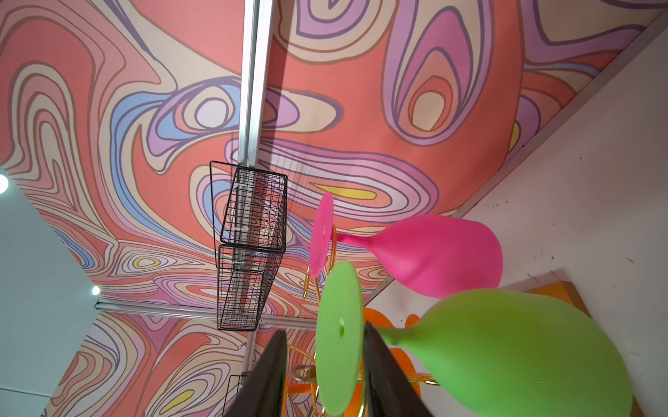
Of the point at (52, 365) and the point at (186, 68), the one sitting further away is the point at (52, 365).
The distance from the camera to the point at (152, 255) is 709 mm.
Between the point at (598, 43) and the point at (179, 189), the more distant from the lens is the point at (179, 189).
